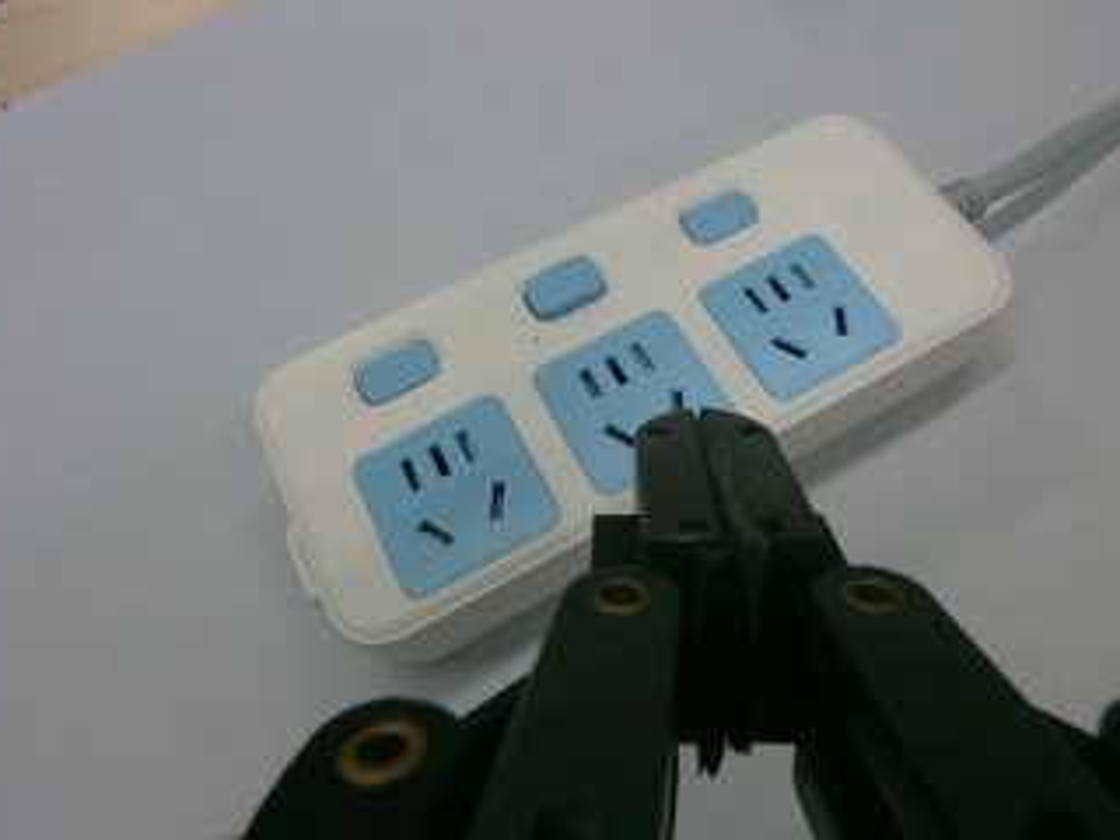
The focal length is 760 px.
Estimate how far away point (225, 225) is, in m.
0.229
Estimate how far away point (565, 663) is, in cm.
6.3
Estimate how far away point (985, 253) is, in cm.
17.7
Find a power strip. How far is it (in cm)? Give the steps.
Location: (782, 288)
Opposite edges: (293, 544), (953, 214)
Size in pixels = √((953 − 293)² + (544 − 214)²) = 738 px
Actual size ≈ 16.6 cm
Distance = focal length × actual size / size in pixels = 760 × 16.6 / 738 = 17.1 cm
